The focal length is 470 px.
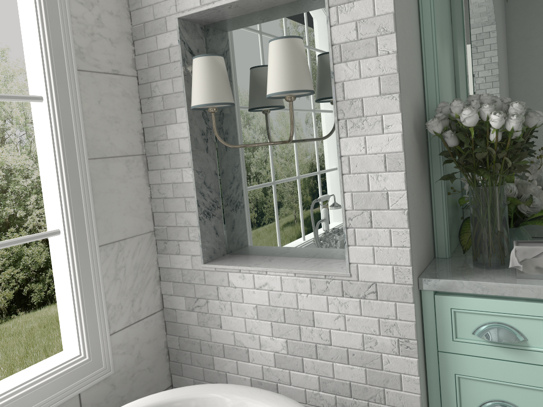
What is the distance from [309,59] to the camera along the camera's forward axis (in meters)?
1.94

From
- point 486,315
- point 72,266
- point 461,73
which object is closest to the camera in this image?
point 486,315

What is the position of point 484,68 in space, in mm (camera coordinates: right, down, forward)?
(985, -531, 2167)

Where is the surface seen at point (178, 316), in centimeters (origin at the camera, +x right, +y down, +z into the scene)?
(-44, 63, 223)

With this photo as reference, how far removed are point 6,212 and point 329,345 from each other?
6.36 meters

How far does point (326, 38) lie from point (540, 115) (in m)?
0.85

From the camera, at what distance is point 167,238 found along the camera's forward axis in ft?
7.26

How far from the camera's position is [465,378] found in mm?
1673

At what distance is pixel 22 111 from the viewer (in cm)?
701

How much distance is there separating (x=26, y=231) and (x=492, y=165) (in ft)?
22.9

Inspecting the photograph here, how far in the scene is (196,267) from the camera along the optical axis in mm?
2139

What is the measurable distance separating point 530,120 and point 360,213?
0.69 meters

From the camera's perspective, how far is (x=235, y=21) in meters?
2.10

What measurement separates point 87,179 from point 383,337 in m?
1.32

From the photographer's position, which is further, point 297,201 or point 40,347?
point 40,347

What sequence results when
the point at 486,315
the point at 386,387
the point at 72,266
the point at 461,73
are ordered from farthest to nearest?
the point at 461,73
the point at 72,266
the point at 386,387
the point at 486,315

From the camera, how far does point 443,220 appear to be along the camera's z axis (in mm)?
1918

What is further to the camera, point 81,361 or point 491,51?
point 491,51

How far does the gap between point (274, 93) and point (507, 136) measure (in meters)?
0.85

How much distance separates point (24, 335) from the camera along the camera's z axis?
6.92 metres

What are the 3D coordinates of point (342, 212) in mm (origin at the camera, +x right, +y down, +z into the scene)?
(265, 108, 1744)

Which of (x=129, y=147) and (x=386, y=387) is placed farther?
(x=129, y=147)

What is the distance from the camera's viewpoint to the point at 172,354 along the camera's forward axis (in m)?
2.28
